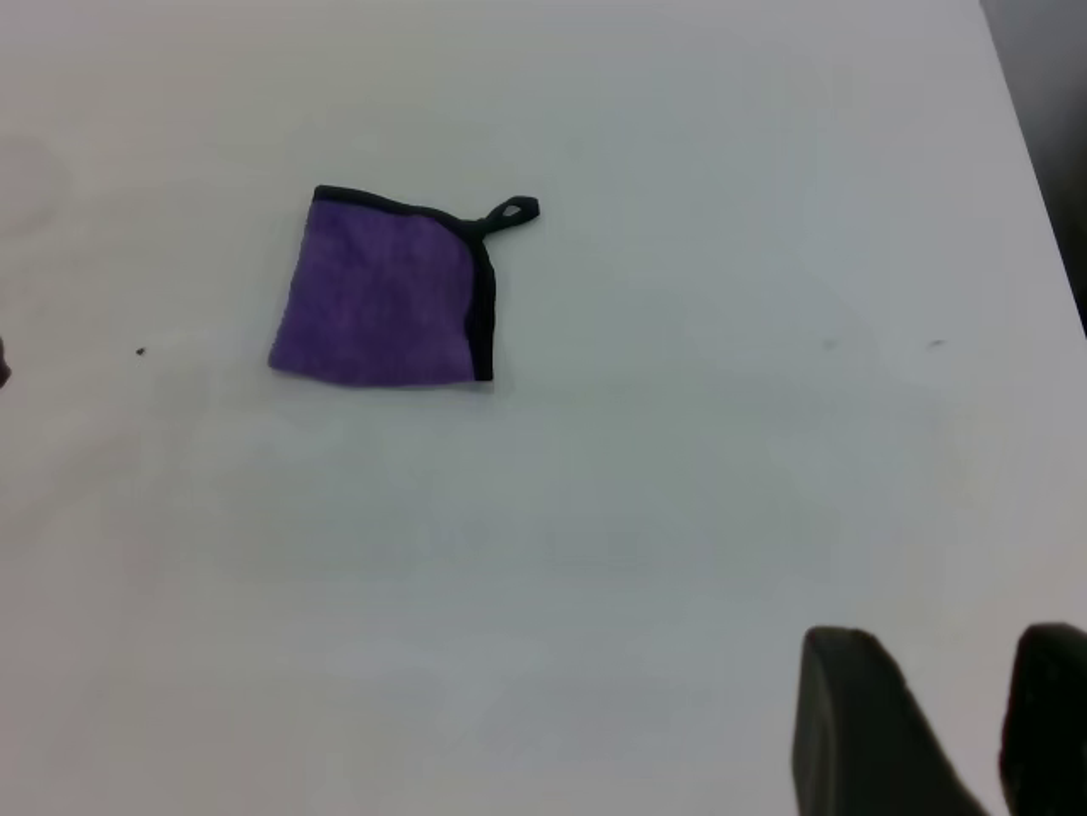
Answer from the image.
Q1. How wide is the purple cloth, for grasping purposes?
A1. 9.6 cm

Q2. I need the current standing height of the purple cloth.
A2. 1.9 cm

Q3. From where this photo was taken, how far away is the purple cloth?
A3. 56.4 cm

